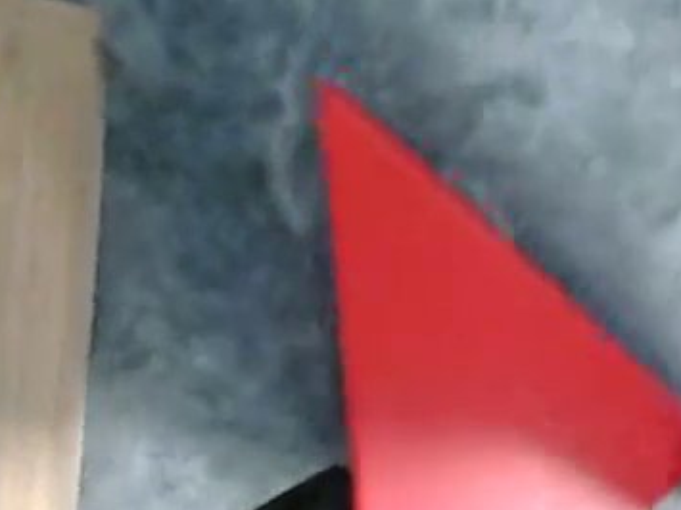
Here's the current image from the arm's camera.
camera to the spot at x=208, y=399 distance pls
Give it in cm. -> around 12.2 centimetres
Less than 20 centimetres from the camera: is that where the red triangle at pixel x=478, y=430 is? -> yep
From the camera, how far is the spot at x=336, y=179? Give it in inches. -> around 4.0 inches
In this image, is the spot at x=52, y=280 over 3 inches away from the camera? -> yep
